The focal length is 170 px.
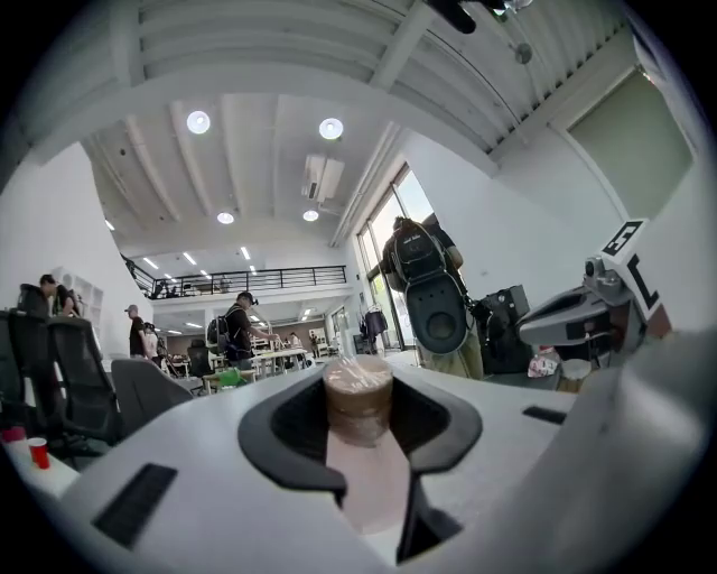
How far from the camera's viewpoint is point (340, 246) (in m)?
7.445

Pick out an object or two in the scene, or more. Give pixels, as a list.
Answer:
- bottle (359,409)

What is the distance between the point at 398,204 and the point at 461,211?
2.303 metres

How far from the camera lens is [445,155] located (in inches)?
97.42

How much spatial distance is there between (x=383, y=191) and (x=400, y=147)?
1400 millimetres

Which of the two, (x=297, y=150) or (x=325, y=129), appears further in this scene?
(x=297, y=150)

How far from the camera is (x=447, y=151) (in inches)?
94.86

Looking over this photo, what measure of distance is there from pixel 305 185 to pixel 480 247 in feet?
15.584

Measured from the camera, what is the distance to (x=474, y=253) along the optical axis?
2339 mm

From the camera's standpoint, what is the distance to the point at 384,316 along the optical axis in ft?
17.762

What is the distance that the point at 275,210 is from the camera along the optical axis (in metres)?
5.959

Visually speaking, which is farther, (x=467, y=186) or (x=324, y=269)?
(x=324, y=269)

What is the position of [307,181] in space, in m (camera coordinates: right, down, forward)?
(-1.423, -2.984, 4.319)

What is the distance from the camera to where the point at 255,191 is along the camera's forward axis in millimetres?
5035

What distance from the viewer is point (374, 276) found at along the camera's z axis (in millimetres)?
5865

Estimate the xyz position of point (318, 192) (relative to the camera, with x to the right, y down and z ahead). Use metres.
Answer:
(-1.203, -2.907, 4.857)

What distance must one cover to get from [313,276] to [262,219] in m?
3.208

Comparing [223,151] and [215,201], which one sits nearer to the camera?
[223,151]
